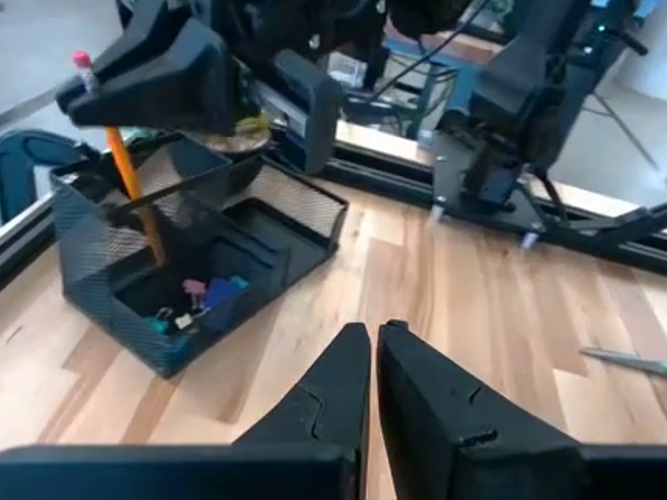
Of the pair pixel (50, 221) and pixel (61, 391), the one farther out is pixel (50, 221).
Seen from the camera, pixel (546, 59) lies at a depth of 486 mm.
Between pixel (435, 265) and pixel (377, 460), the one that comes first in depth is pixel (377, 460).
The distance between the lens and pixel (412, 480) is 78 mm.
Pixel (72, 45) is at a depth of 2920 mm.
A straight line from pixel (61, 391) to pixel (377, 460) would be 189 mm long.
